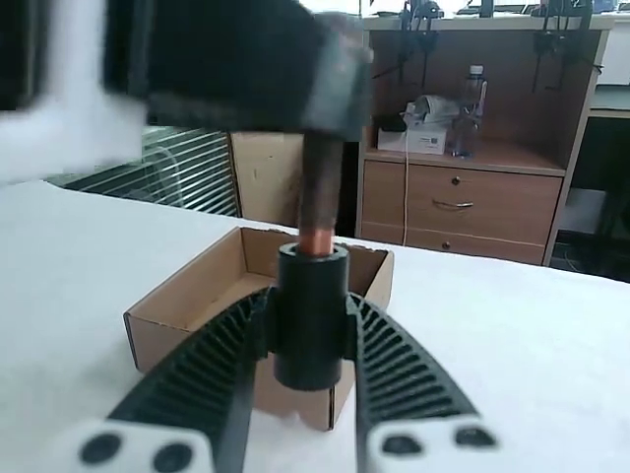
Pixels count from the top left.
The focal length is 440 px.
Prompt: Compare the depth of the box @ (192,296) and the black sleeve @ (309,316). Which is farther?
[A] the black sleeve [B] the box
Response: [B]

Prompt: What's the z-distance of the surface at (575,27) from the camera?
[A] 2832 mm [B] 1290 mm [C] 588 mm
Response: [B]

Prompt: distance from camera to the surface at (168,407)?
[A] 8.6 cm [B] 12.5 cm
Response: [A]

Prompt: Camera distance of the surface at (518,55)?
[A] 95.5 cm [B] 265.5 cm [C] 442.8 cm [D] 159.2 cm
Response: [D]

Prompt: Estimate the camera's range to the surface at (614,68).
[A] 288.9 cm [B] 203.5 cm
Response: [B]

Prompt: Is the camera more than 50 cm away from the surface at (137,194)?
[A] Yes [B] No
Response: [A]

